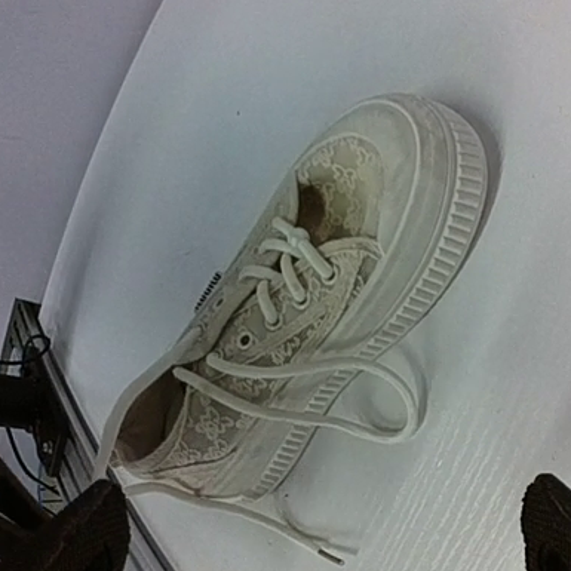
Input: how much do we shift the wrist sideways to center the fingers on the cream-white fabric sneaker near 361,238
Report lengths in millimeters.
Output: right: 13 millimeters
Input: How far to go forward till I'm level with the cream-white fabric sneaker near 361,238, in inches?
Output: approximately 5.1 inches
